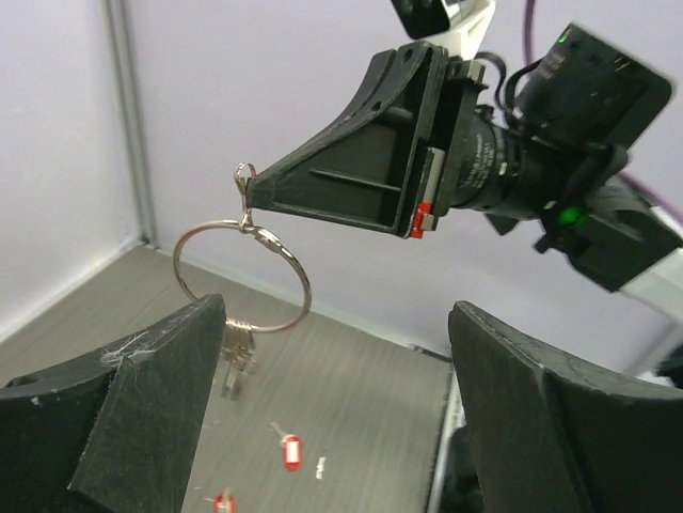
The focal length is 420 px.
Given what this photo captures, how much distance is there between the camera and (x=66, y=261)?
769 millimetres

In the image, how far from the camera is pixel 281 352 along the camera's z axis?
73.9 centimetres

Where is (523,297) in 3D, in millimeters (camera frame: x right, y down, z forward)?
(317, 69, 726)

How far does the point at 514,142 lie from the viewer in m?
0.252

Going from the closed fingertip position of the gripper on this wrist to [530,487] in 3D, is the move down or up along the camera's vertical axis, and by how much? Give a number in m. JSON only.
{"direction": "down", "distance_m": 0.031}

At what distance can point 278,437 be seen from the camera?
61.5 cm

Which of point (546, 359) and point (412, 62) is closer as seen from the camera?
point (546, 359)

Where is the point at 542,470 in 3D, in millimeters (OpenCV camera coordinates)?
(39, 41, 80)

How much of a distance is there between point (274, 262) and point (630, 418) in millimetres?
822

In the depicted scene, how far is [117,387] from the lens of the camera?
7.8cm

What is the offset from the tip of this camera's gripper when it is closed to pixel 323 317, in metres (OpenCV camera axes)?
(-0.033, 0.100, 0.670)

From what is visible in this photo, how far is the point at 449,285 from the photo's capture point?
76.4 cm

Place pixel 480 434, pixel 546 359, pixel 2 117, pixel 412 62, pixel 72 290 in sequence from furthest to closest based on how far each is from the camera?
pixel 72 290 → pixel 2 117 → pixel 412 62 → pixel 480 434 → pixel 546 359

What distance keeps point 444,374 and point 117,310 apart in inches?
23.81

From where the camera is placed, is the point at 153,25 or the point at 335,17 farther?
the point at 153,25

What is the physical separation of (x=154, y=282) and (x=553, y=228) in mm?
751

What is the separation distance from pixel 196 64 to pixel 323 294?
0.485 meters

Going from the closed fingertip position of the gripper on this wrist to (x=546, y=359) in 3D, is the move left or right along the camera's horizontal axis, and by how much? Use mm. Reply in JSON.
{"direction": "right", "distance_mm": 47}

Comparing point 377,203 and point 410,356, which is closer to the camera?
point 377,203

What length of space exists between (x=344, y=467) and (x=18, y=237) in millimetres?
624

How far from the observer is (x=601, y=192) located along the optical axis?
0.271 meters

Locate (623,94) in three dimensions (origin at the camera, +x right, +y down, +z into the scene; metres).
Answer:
(0.157, -0.091, 0.231)

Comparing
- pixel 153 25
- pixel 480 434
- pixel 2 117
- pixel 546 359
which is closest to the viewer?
pixel 546 359

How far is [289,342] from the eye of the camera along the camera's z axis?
2.486 feet

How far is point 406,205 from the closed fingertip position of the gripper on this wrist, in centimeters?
9.7

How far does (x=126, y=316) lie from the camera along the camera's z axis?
2.448ft

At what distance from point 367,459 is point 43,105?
28.54 inches
